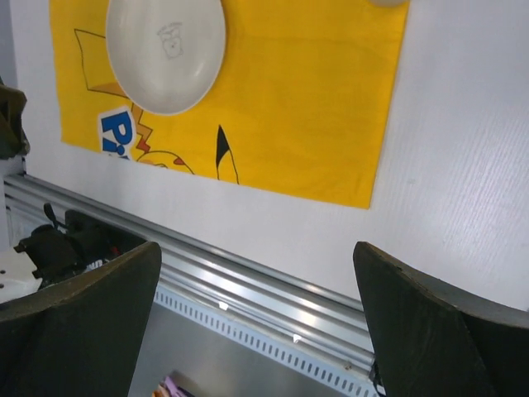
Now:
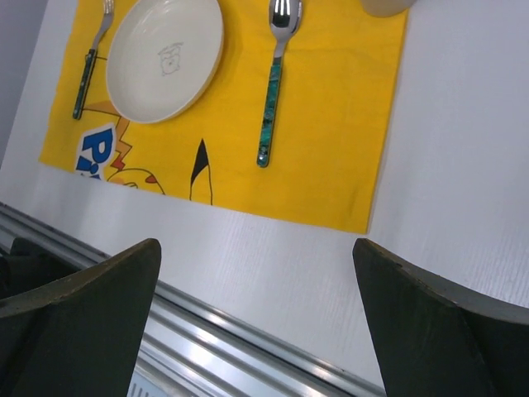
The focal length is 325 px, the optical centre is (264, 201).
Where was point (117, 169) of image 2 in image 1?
[144, 151]
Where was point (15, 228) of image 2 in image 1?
[62, 202]
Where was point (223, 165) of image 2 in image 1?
[244, 151]
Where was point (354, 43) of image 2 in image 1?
[356, 35]
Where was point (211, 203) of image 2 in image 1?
[238, 183]
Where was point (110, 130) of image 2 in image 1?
[126, 113]
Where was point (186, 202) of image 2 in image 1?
[215, 181]
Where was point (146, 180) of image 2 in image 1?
[174, 162]
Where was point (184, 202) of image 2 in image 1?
[213, 181]
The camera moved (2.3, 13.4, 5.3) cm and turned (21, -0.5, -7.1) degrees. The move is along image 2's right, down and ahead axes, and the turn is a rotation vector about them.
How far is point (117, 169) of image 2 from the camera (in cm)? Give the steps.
Match in image 1: (144, 151)
Lens distortion: small
Without the rotation = (144, 151) rotated by (-21, 0.5, 7.1) degrees = (147, 257)
Shift in y = 257 − 169 = 88 px
Pixels from centre = 257 − 201 = 56 px
Depth = (focal length × move down − pixels from centre × move ahead) / shift = (325 × 13.4 − 56 × 5.3) / 88 = (4355 − 296.8) / 88 = 4058.2 / 88 = 46.1 cm
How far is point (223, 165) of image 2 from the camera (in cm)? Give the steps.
Match in image 1: (244, 151)
Lens distortion: small
Without the rotation = (244, 151) rotated by (-21, 0.5, 7.1) degrees = (246, 269)
Shift in y = 269 − 165 = 104 px
Pixels from centre = 269 − 201 = 68 px
Depth = (focal length × move down − pixels from centre × move ahead) / shift = (325 × 13.4 − 68 × 5.3) / 104 = (4355 − 360.4) / 104 = 3994.6 / 104 = 38.4 cm
